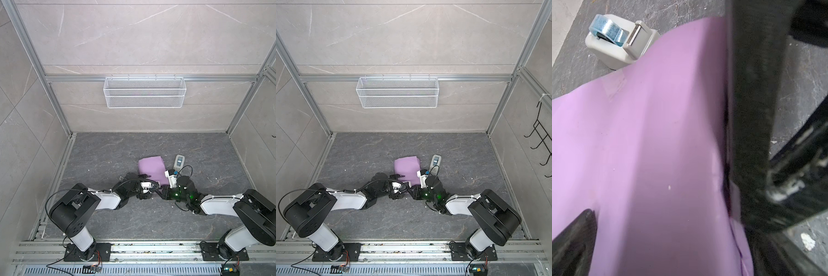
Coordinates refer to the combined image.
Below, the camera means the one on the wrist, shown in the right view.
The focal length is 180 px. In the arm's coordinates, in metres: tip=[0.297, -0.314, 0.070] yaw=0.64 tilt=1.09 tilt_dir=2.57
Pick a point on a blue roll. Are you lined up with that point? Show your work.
Blue roll: at (607, 28)
Going straight down, the gripper lands at: (669, 224)
Gap right in the image ≈ -0.092 m
Gap up in the image ≈ 0.205 m
Image right, in the arm's axes = (cos(yaw), sin(yaw)) = (cos(0.64), sin(0.64)) = (0.802, 0.597)
Image up, in the arm's axes = (-sin(yaw), cos(yaw)) = (-0.597, 0.802)
Move = gap right × image right + gap up × image up = -0.092 × (0.802, 0.597) + 0.205 × (-0.597, 0.802) = (-0.196, 0.109) m
Target = tip + move = (0.297, -0.314) + (-0.196, 0.109) = (0.101, -0.205) m
Length of the move = √((-0.196)² + 0.109²) = 0.224 m
Lined up (within 0.02 m)? 0.224 ≥ 0.02, so no
